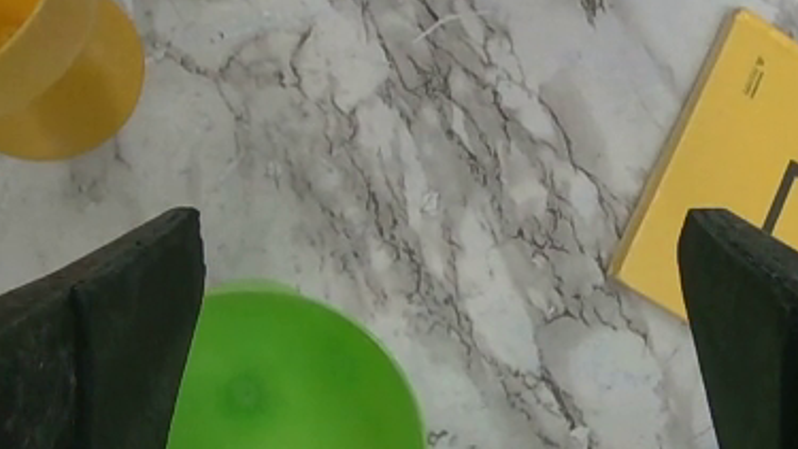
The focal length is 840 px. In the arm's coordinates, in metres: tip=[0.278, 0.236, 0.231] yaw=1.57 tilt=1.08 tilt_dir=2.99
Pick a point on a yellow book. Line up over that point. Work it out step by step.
Yellow book: pixel (782, 143)
Spot straight below the gripper: (319, 253)
Error right in the image ≈ 0.217 m
Error up in the image ≈ 0.051 m
Image right, in the arm's axes = (cos(yaw), sin(yaw)) = (cos(1.57), sin(1.57)) = (0.001, 1.000)
Image up, in the arm's axes = (-sin(yaw), cos(yaw)) = (-1.000, 0.001)
Move = error right × image right + error up × image up = 0.217 × (0.001, 1.000) + 0.051 × (-1.000, 0.001) = (-0.051, 0.217) m
Target = tip + move = (0.278, 0.236) + (-0.051, 0.217) = (0.227, 0.453) m
Length of the move = √((-0.051)² + 0.217²) = 0.223 m
Lined up to begin with (within 0.02 m)? 0.223 ≥ 0.02, so no
